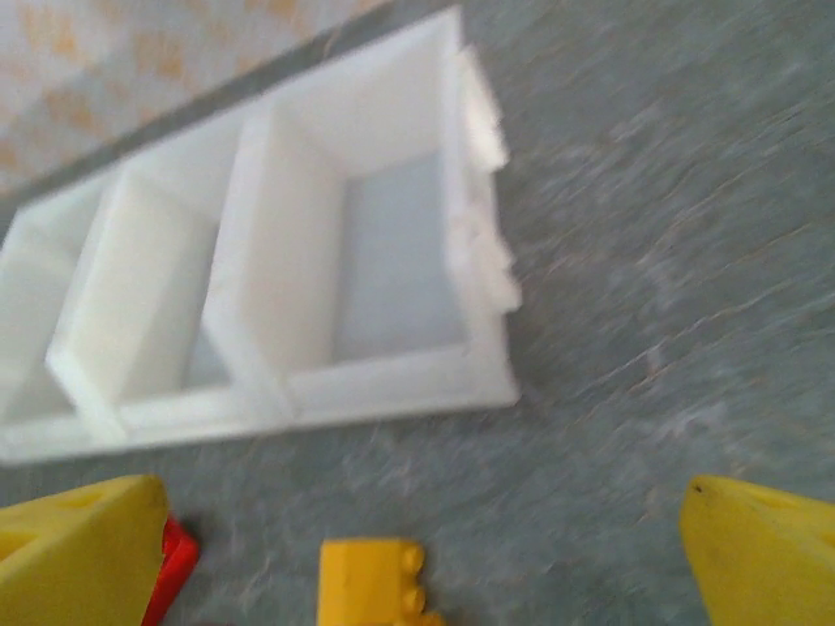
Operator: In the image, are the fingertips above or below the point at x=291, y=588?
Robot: Above.
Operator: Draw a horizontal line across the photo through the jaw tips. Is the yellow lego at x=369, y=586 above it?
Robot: No.
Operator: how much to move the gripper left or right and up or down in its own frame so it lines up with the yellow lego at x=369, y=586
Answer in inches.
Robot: Left by 0.9 in, down by 4.7 in.
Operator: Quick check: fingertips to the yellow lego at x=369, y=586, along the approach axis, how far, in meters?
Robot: About 0.067 m.
